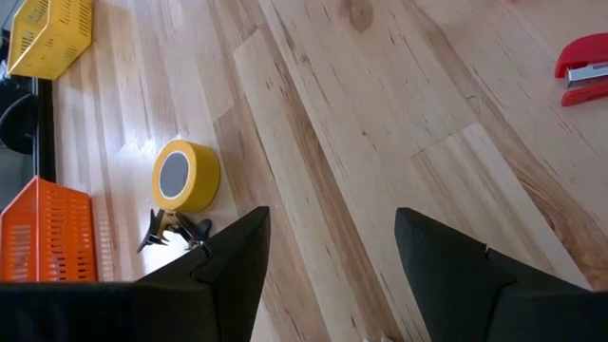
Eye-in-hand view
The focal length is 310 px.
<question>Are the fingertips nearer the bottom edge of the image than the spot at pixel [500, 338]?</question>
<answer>nope</answer>
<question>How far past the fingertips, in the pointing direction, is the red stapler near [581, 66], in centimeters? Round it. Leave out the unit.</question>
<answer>5</answer>
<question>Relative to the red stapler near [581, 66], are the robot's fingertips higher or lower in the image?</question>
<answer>lower</answer>
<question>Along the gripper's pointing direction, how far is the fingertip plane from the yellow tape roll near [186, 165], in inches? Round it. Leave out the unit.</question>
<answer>6</answer>
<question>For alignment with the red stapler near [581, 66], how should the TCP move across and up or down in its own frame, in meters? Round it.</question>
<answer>0.11 to the right; 0.05 up</answer>
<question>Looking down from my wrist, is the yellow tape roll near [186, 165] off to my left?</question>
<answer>yep</answer>
